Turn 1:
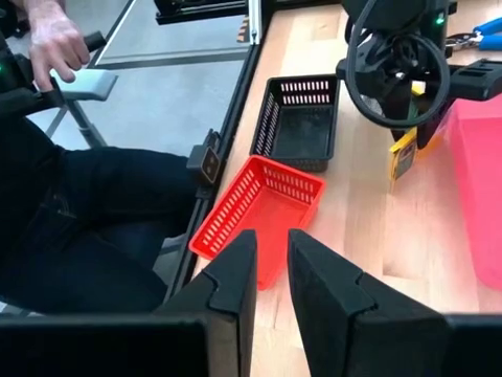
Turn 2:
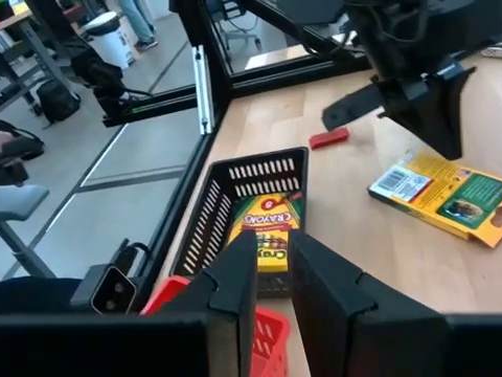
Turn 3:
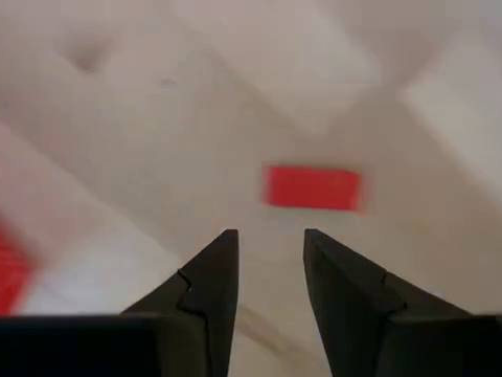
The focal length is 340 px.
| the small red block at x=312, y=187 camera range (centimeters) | 18 |
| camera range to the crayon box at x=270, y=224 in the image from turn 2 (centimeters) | 34 |
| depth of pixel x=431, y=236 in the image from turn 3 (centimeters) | 19 |
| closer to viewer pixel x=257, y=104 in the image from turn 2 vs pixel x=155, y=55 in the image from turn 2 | pixel x=257, y=104 in the image from turn 2 |
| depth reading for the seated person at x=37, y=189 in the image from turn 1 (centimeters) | 78 |
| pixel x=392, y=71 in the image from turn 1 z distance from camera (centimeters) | 33 |
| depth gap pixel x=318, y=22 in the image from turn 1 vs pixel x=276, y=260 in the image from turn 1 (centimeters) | 23 |
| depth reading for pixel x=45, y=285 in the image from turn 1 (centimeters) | 74 |
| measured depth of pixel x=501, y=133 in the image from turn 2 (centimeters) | 36 |
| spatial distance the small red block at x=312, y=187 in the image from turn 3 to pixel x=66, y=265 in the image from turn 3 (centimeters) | 14 |
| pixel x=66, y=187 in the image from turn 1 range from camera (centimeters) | 81 |
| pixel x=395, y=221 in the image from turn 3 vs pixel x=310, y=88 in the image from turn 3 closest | pixel x=310, y=88 in the image from turn 3 |
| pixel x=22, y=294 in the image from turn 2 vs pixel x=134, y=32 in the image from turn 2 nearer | pixel x=22, y=294 in the image from turn 2 |
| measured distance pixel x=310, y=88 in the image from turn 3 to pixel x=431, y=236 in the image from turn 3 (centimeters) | 11 |
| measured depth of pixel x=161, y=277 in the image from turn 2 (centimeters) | 36 |
